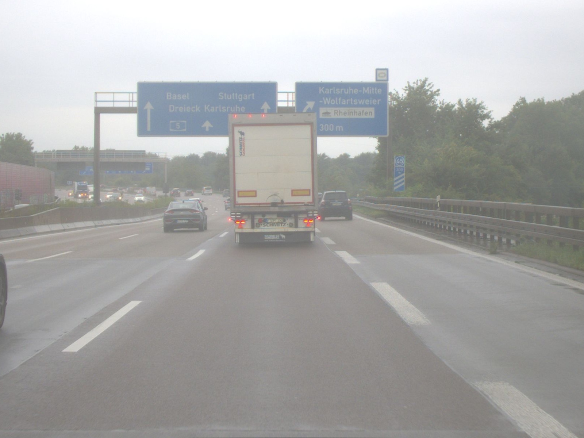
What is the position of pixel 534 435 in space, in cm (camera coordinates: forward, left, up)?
(817, -158, -140)

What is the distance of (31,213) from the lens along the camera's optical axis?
54525 millimetres

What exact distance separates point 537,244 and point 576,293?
1129cm

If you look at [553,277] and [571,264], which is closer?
[553,277]

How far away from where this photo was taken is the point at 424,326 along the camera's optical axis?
48.3 ft

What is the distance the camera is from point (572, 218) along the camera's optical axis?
91.1ft

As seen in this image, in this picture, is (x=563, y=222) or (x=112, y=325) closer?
(x=112, y=325)

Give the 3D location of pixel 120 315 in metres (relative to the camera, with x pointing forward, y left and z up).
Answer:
(16.36, 2.24, -1.26)

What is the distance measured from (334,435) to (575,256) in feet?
61.3

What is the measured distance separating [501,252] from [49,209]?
34509 millimetres

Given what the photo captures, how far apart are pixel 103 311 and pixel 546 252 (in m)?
14.0

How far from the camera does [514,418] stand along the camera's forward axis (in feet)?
28.3

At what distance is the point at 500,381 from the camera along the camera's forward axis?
1057 cm

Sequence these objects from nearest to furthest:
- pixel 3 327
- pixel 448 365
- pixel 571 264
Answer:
pixel 448 365 < pixel 3 327 < pixel 571 264

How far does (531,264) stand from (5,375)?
17681 mm

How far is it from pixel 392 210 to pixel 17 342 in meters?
59.7

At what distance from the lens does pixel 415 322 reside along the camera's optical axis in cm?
1554

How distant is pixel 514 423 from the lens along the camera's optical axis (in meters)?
8.52

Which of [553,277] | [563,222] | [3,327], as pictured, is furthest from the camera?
[563,222]

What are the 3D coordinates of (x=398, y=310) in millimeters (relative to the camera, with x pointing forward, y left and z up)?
(17087, -1452, -1236)

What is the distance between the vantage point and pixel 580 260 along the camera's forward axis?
25062 millimetres

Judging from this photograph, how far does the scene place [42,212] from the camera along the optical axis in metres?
60.9
